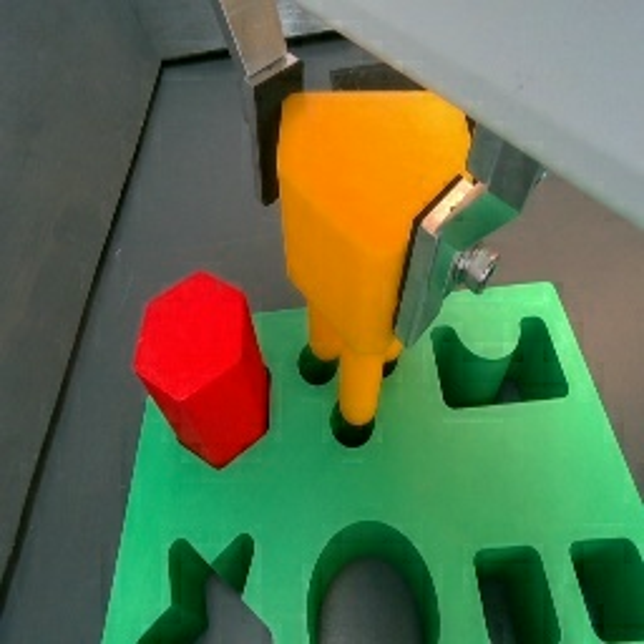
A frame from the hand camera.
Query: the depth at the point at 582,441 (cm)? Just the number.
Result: 18.0
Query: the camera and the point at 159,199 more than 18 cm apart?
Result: yes
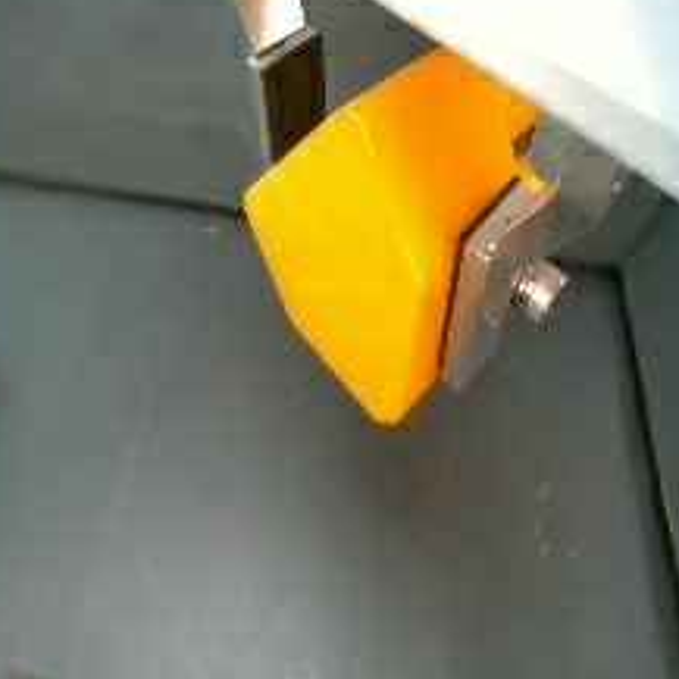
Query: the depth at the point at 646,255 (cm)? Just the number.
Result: 27.1
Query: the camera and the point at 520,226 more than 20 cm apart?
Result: no
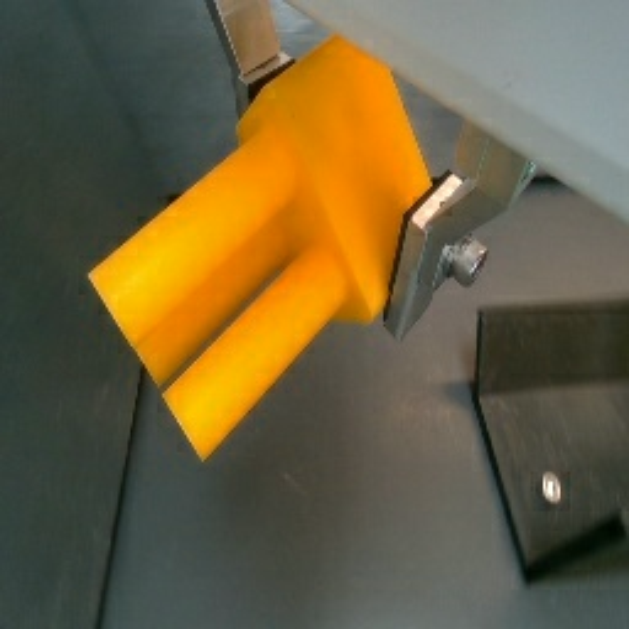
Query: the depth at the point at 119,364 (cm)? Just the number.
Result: 22.3
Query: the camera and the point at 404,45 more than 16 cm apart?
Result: no
